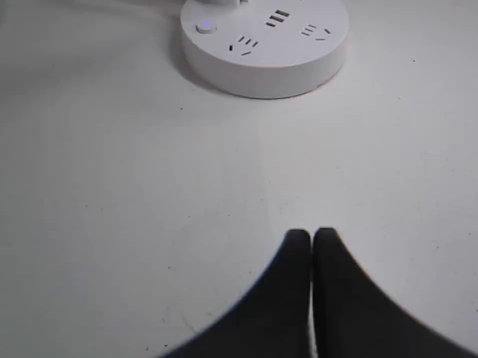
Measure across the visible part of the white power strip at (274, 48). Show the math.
Actual span ≈ 13.5 cm
Opposite edges: (184, 48), (345, 48)
Apparent span = 345 - 184 = 161 px
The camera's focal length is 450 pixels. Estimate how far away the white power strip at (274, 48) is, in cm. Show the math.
Depth = focal length × actual span / apparent span = 450 × 13.5 / 161 = 37.7 cm
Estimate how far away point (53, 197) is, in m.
0.29
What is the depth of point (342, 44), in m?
0.38
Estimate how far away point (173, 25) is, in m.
0.43
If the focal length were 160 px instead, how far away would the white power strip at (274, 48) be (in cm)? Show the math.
Depth = focal length × actual span / apparent span = 160 × 13.5 / 161 = 13.4 cm
